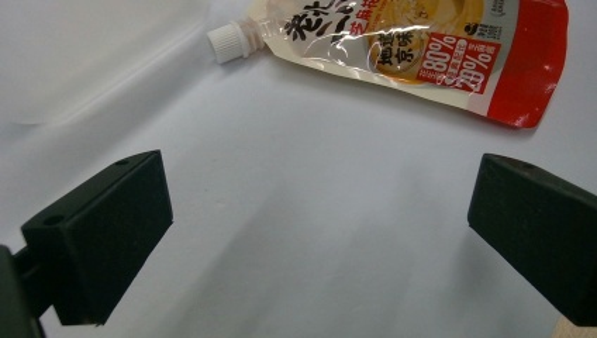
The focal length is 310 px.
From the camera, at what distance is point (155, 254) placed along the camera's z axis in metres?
0.126

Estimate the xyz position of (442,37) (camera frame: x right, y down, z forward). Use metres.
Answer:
(0.067, -0.061, 0.141)

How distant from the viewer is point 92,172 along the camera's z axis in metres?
0.148

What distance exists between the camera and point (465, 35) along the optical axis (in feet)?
0.455

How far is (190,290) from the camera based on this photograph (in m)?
0.117

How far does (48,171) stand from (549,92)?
9.25 inches

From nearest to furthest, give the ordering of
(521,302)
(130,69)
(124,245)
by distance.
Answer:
1. (124,245)
2. (521,302)
3. (130,69)

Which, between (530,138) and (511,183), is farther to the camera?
(530,138)

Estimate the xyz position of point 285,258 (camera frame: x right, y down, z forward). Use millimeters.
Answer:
(-5, 35, 119)

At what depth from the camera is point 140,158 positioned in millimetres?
82

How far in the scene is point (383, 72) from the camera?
14.8cm

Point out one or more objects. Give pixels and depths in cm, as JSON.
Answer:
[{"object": "white cap", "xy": [230, 41], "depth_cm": 16.2}]

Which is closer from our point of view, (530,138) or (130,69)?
(530,138)

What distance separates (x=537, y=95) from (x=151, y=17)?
0.195m

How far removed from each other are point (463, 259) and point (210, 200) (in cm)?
10.4

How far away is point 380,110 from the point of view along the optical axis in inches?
5.85

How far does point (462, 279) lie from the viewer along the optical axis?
0.358 ft

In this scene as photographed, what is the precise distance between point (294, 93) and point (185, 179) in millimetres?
69
